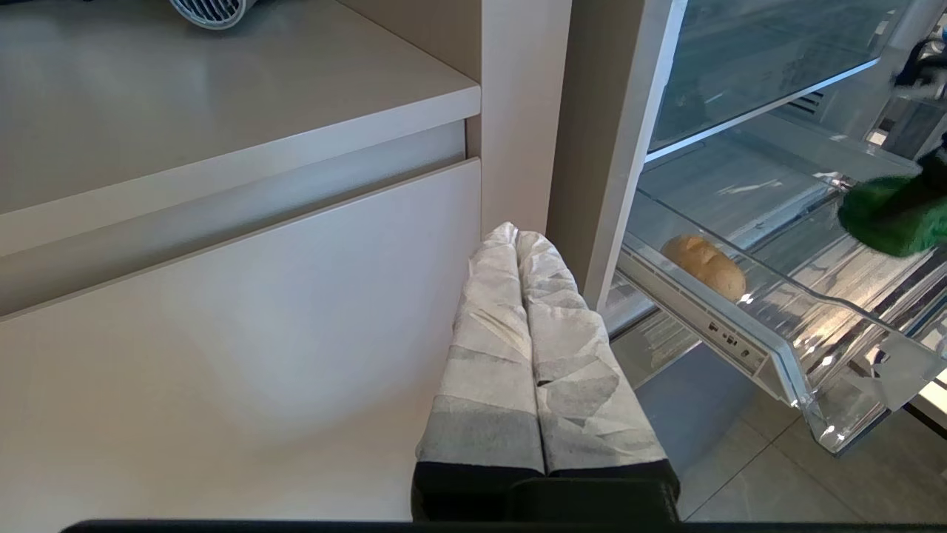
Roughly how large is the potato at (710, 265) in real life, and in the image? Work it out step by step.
Physical size ≈ 8.9 cm
Edge pixels: (672, 238), (745, 290)
Apparent size = √((745 − 672)² + (290 − 238)²) = 90 px
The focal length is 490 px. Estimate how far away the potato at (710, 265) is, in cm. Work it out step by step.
Depth = focal length × physical size / apparent size = 490 × 8.9 / 90 = 48.5 cm
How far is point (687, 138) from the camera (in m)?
0.476
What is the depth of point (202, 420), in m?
0.326
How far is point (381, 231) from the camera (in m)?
0.318
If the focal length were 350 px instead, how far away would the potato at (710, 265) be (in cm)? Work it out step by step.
Depth = focal length × physical size / apparent size = 350 × 8.9 / 90 = 34.6 cm
